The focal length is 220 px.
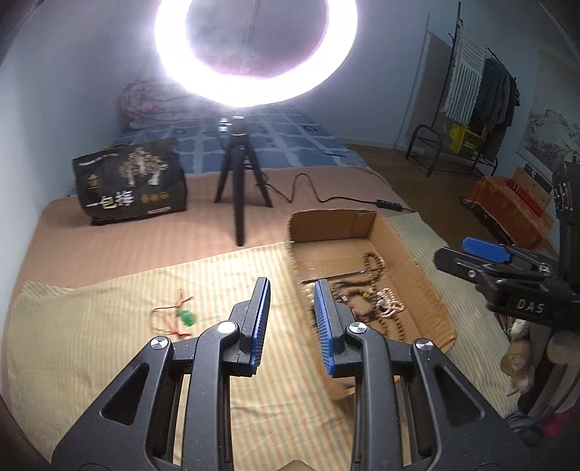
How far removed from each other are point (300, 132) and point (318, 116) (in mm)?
841

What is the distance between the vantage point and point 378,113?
1670mm

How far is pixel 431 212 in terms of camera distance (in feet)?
3.854

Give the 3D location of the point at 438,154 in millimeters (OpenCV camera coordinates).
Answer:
(1181, -590, 1432)

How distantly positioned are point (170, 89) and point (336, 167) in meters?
0.825

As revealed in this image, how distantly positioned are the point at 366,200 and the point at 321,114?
1346 mm

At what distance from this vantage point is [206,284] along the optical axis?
11.54 inches

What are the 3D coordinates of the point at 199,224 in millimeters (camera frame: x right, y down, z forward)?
(-167, -9, 388)

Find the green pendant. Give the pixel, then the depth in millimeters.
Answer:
[187, 318], 249 millimeters

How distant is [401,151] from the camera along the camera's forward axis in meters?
1.950

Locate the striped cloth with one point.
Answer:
(109, 326)

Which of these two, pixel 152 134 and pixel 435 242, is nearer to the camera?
pixel 435 242

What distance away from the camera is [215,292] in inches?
11.28

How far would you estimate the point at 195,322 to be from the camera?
24.8 centimetres

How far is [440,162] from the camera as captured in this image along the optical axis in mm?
1901

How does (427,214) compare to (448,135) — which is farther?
(448,135)

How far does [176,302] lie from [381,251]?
1.086 feet

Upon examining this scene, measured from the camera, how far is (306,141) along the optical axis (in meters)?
0.817

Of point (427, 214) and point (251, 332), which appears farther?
point (427, 214)
